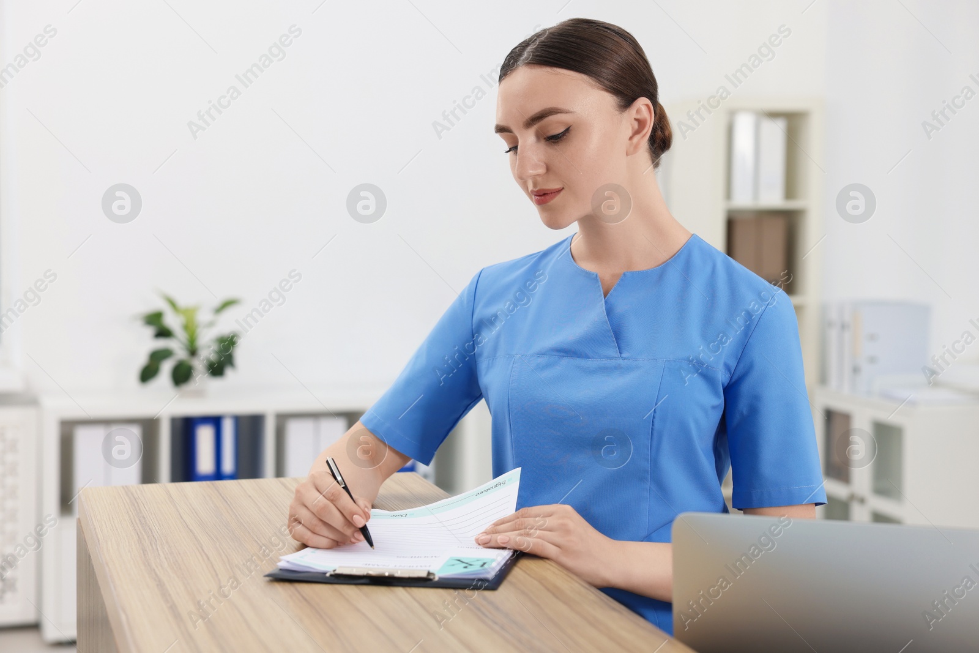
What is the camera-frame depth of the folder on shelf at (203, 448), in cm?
275.6
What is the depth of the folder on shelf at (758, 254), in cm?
338.5
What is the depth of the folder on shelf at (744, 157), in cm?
335.4
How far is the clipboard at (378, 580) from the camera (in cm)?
82.0
